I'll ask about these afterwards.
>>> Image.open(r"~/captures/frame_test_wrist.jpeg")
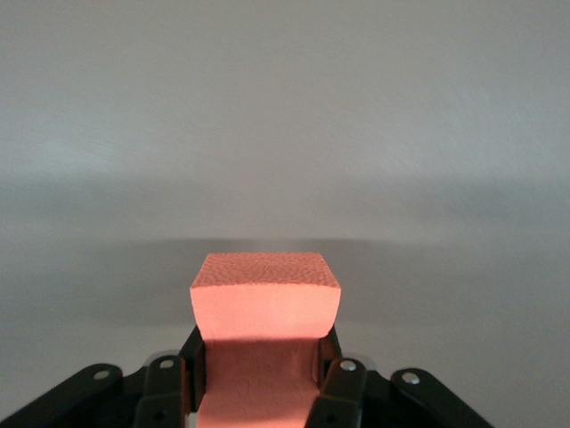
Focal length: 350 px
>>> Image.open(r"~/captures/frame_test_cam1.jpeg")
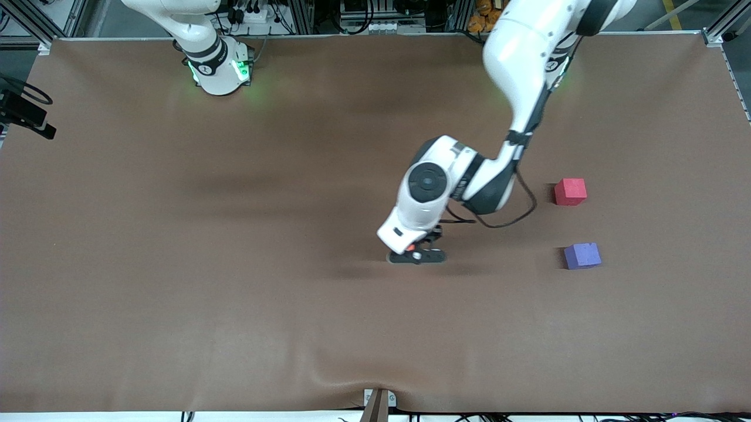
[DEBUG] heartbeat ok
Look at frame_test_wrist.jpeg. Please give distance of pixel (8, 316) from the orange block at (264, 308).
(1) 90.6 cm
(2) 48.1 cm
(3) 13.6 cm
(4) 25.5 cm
4
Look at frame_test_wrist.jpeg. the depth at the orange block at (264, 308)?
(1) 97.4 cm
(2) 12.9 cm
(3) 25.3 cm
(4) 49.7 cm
2
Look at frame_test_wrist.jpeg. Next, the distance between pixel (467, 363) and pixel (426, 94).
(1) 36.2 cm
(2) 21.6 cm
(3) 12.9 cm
2
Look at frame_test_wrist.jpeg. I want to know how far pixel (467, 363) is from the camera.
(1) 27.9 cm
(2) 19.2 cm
1
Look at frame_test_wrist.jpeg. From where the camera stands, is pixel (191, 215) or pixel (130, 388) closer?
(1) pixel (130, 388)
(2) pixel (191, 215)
1
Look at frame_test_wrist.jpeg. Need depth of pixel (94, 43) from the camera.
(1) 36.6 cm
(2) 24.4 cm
2
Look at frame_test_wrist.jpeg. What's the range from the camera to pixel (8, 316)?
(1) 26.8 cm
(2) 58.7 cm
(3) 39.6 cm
1
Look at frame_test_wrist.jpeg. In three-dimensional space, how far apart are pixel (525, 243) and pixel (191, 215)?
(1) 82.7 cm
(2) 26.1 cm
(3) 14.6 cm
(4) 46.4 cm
2
